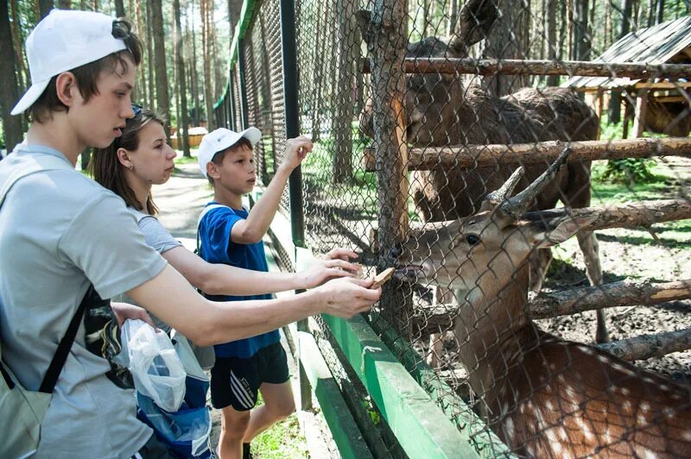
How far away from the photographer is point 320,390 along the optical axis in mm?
3451

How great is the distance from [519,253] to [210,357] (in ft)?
6.04

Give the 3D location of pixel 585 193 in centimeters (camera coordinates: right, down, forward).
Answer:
(271, -41, 613)

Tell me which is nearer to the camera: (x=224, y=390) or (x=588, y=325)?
(x=224, y=390)

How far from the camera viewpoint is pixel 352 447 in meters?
2.81

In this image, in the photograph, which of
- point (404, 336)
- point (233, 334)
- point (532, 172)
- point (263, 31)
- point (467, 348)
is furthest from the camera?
point (263, 31)

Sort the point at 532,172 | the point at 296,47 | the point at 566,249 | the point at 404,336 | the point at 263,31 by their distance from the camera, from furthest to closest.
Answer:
the point at 566,249 → the point at 263,31 → the point at 532,172 → the point at 296,47 → the point at 404,336

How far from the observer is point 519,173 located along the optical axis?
2785 mm

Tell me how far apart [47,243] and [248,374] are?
1886 millimetres

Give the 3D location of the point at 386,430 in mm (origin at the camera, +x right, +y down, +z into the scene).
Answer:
(216, 1060, 2850)

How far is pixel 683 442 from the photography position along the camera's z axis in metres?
2.04

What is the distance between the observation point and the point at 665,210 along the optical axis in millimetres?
3193

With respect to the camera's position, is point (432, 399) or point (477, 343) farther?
point (477, 343)

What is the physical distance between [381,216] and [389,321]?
0.56 metres

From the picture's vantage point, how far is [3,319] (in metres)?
1.64

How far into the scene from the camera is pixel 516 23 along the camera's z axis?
4.58 feet

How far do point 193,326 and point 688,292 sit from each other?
2852 millimetres

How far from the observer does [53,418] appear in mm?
1643

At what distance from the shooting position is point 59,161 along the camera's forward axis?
167cm

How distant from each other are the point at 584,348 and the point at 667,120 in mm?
13101

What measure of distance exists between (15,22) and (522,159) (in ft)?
68.7

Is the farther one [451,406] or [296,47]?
[296,47]

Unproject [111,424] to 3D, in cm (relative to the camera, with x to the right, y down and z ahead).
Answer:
(-74, 62, 173)
